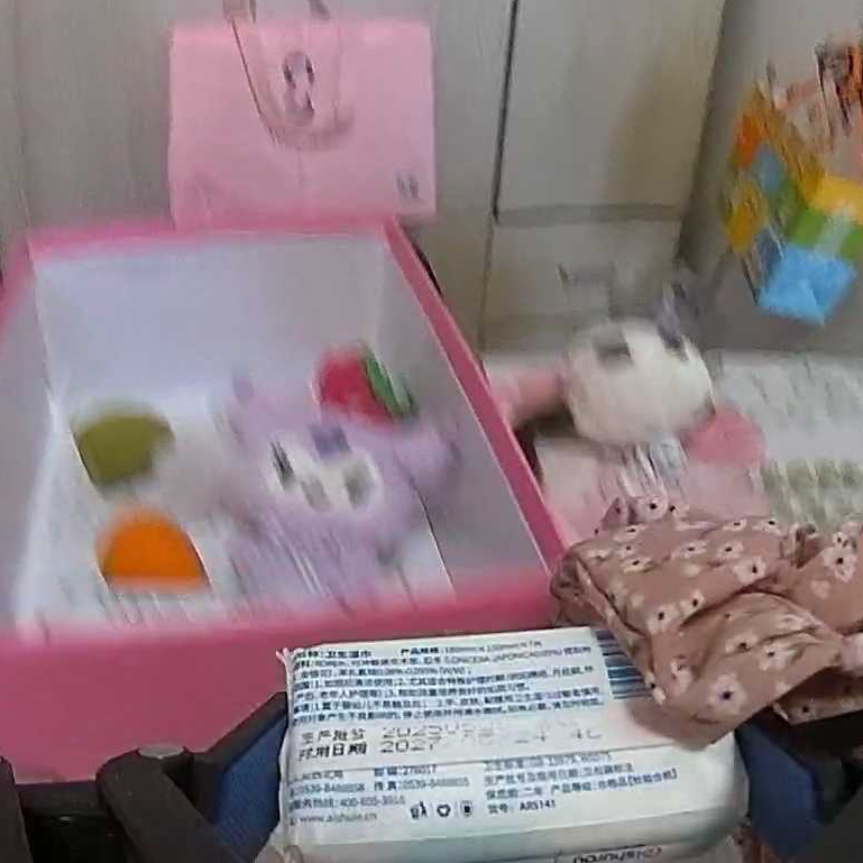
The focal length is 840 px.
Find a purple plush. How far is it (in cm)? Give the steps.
Position in the image: (322, 487)
Opposite edges: (227, 489), (419, 521)
Span in the image = sqrt((419 - 227)^2 + (521 - 489)^2) = 195 px
True span: about 8.1 cm
Depth = focal length * true span / span in the image = 840 * 8.1 / 195 = 34.9 cm
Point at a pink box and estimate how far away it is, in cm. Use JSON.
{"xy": [110, 315], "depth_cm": 40.6}
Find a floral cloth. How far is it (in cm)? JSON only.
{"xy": [740, 618], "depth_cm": 14.1}
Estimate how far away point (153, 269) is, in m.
0.398
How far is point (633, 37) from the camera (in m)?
1.054
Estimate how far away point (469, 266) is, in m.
1.202
